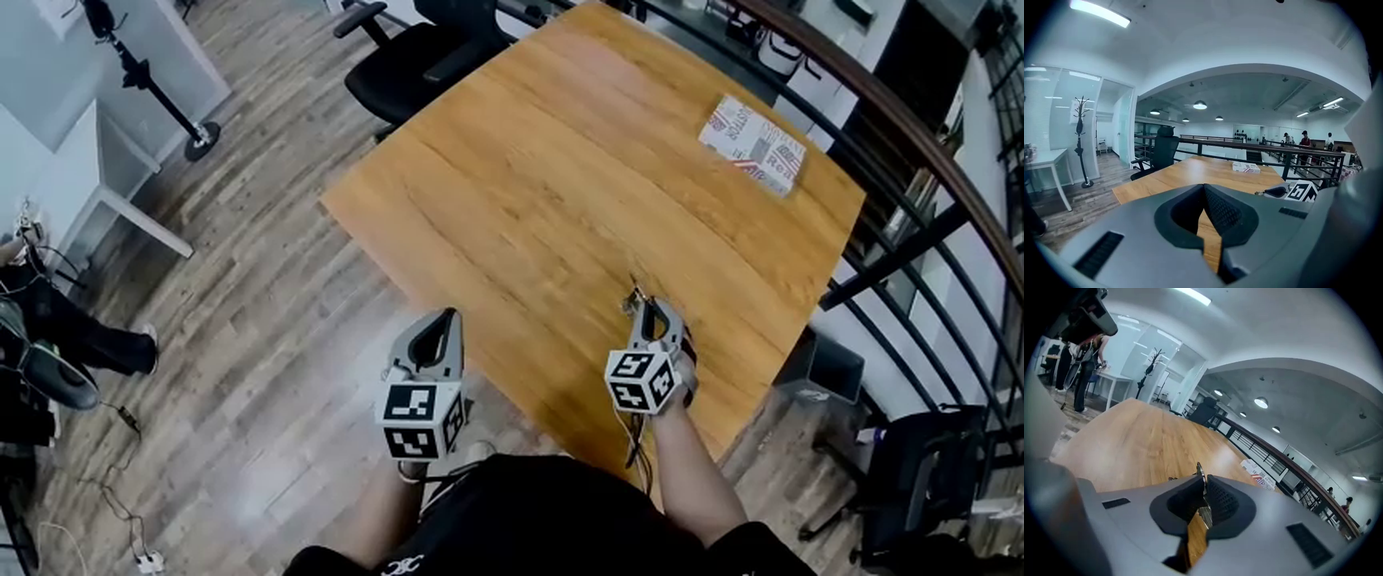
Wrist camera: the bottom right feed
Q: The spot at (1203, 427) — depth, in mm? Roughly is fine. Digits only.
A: 918
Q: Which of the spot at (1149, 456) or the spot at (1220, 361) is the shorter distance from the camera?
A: spot at (1149, 456)
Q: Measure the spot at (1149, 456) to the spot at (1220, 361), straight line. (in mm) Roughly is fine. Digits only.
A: 3088
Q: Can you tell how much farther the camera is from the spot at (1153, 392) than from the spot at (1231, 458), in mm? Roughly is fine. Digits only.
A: 1829
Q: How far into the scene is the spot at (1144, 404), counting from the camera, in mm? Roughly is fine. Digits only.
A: 550
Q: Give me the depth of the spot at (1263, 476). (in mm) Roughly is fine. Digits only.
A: 453
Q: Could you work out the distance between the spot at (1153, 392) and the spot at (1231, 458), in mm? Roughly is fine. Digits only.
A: 3009
